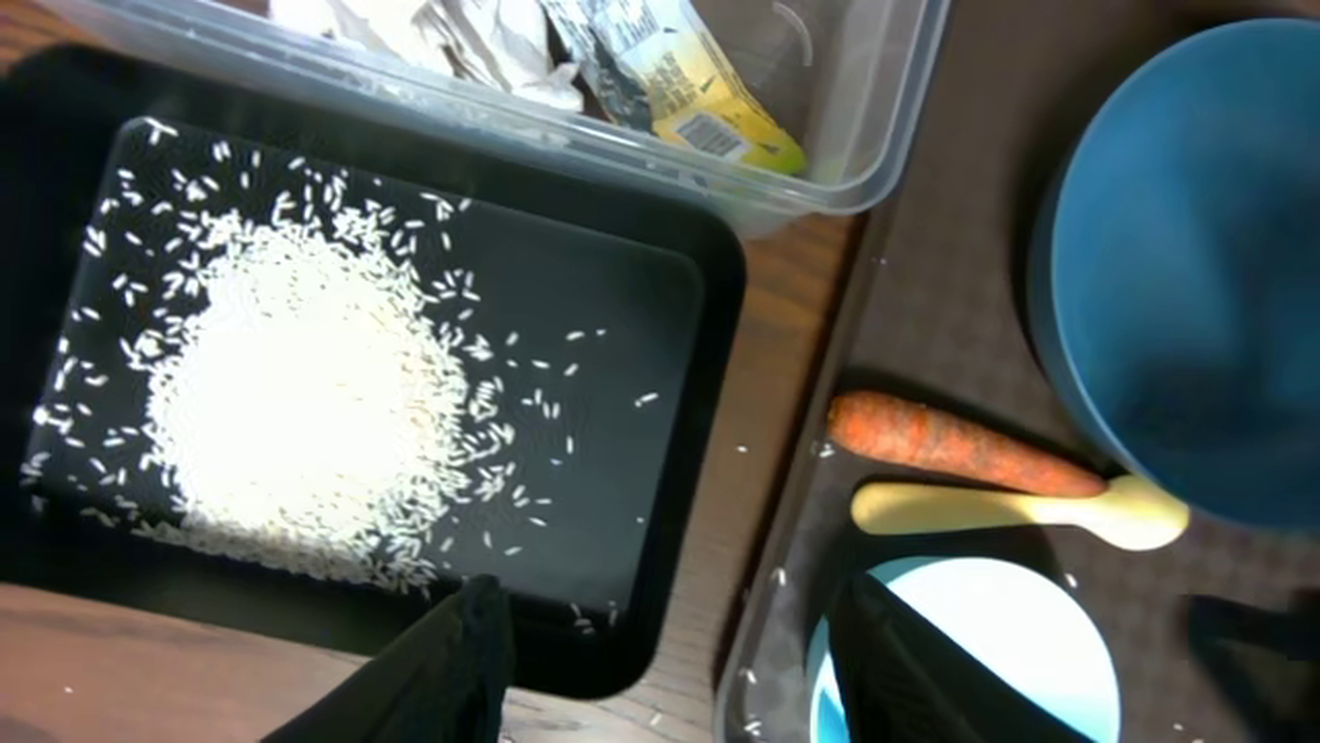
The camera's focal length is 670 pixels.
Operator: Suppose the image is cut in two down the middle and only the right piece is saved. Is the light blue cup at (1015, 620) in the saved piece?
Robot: yes
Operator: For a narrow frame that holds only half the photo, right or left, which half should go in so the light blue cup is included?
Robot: right
